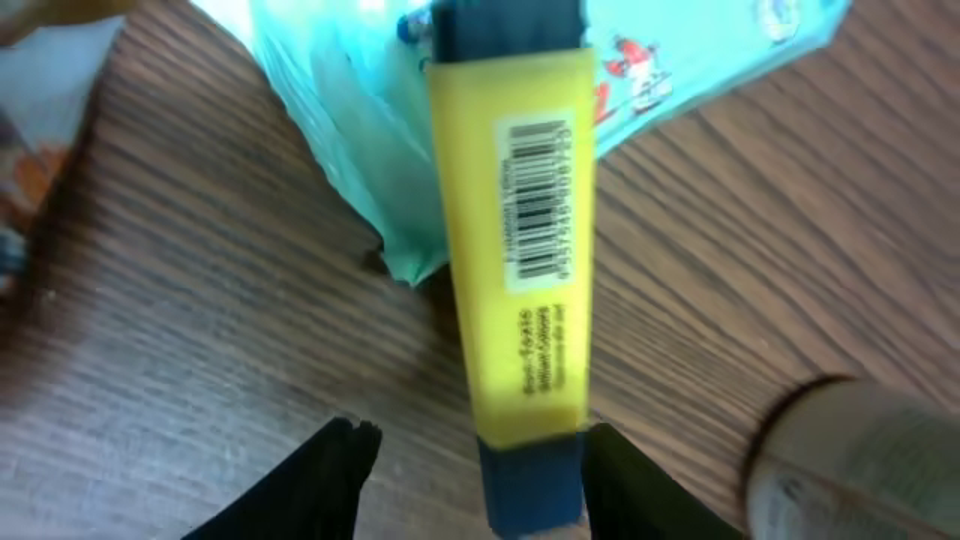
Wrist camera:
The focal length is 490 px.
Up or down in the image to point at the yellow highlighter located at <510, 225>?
up
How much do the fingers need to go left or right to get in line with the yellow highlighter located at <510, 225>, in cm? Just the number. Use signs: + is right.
+0.5
